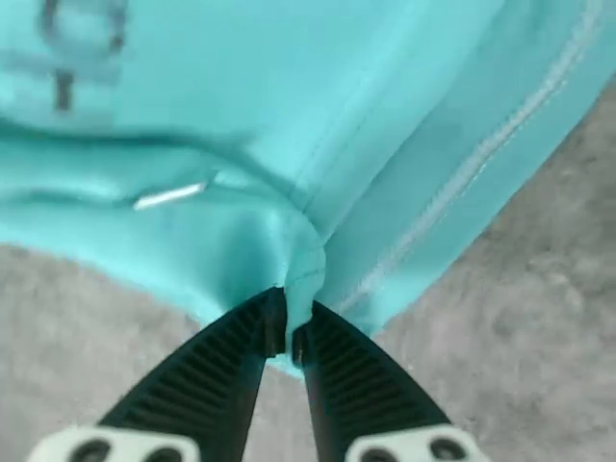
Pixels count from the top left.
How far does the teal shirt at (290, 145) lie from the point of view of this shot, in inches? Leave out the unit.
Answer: 4.4
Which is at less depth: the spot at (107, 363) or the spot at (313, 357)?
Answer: spot at (313, 357)
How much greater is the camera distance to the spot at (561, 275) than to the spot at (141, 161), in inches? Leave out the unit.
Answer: 0.9
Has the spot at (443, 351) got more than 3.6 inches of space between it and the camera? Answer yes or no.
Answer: Yes
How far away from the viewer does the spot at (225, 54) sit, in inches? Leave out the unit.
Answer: 3.9
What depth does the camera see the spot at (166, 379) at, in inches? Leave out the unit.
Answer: 3.6
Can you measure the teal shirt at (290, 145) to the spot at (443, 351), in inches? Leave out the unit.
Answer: 3.7
